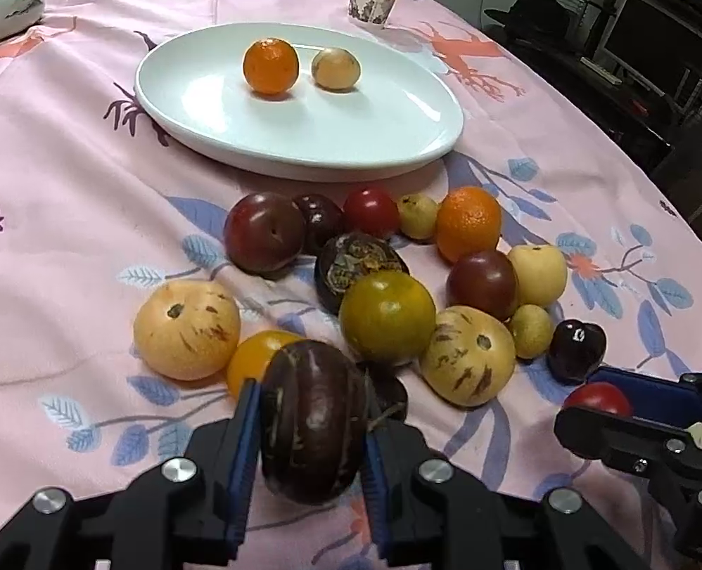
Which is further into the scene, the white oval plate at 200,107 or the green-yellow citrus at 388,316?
It's the white oval plate.
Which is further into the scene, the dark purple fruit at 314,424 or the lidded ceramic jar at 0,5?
It's the lidded ceramic jar.
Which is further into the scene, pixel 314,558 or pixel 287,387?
It's pixel 314,558.
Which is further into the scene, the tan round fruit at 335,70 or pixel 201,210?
It's the tan round fruit at 335,70.
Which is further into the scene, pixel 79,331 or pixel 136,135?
It's pixel 136,135.
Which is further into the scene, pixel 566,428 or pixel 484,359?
It's pixel 484,359.
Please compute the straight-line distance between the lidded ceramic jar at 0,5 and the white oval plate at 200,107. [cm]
They're about 39.9 cm apart.
